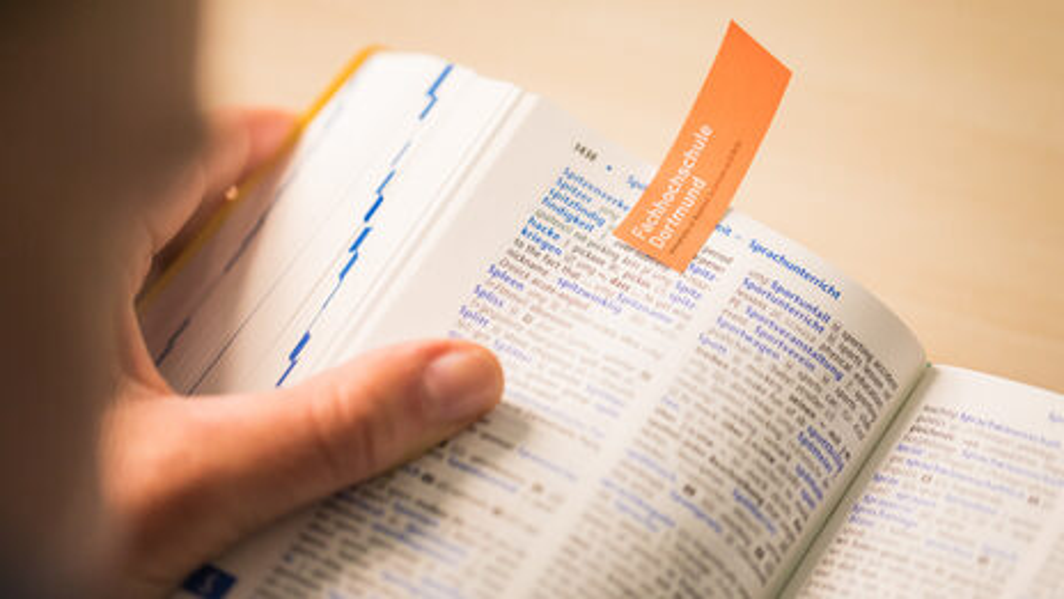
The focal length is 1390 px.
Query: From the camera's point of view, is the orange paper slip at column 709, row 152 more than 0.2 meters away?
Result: Yes
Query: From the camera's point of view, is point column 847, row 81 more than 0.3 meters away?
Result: Yes
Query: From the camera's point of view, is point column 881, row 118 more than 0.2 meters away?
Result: Yes
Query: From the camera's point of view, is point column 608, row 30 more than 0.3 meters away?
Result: Yes
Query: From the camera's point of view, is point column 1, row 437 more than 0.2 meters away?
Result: Yes
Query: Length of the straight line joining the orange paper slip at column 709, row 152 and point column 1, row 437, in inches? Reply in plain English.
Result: Straight-line distance, the orange paper slip at column 709, row 152 to point column 1, row 437: 7.6 inches.
